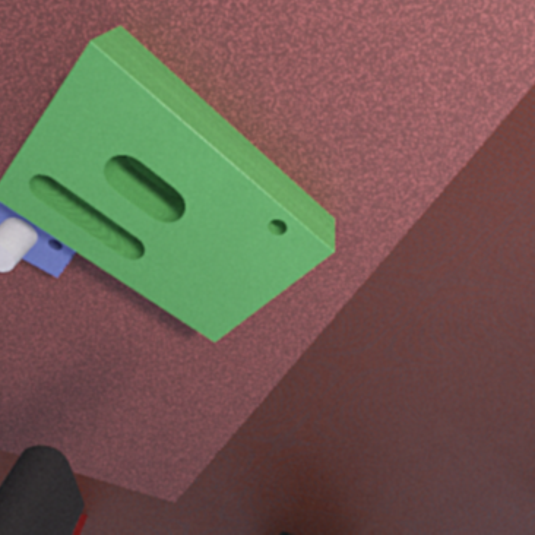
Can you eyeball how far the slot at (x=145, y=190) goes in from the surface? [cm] 4
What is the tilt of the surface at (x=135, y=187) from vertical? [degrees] 0
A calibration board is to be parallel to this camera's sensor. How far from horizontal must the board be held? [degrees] 39
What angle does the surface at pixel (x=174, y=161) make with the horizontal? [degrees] 0
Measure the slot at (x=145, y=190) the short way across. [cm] 3
